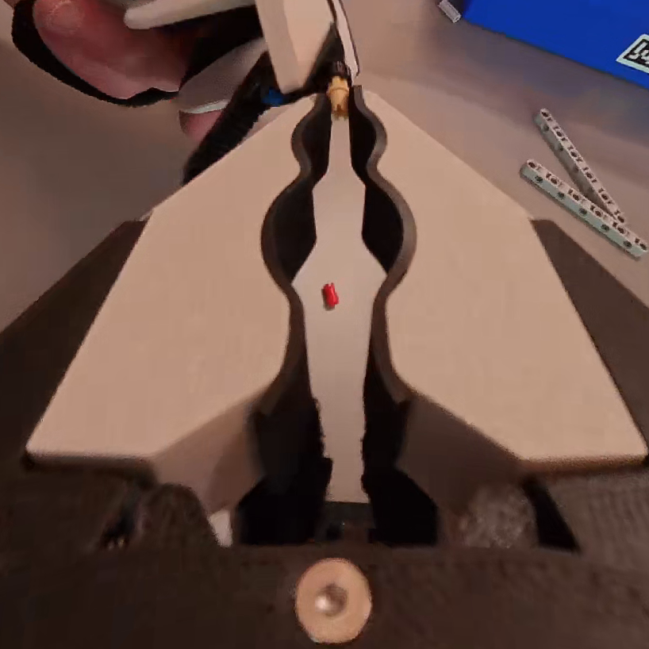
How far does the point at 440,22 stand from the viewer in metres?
0.40

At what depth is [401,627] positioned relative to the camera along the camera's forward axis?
0.06m

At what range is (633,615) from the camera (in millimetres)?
56

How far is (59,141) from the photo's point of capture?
0.956 ft

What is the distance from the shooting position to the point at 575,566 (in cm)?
5.8

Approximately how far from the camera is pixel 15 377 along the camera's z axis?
76 millimetres

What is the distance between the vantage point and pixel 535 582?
0.06m

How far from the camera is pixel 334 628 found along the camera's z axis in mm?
60

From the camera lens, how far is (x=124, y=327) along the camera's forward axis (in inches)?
3.17
